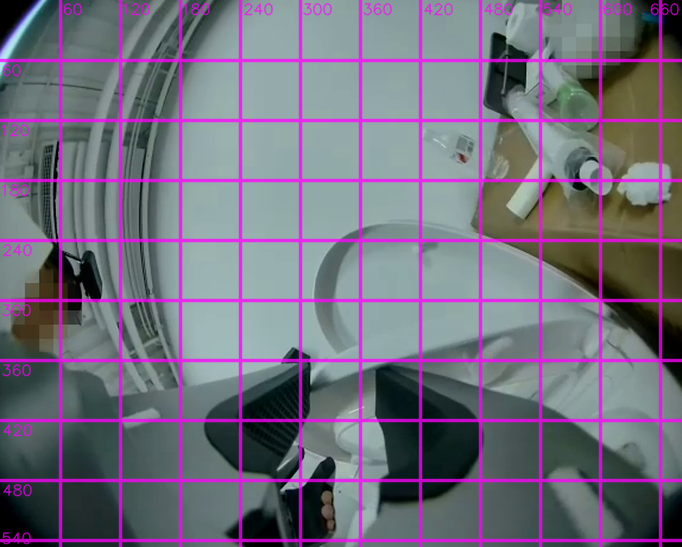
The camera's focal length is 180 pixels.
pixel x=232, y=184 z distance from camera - 65.8 cm
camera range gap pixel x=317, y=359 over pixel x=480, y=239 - 56.2 cm
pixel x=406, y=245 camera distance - 28.5 cm
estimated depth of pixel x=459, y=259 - 25.0 cm
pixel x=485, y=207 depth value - 37.0 cm
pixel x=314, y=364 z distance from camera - 77.4 cm
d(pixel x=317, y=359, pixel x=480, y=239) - 76.7 cm
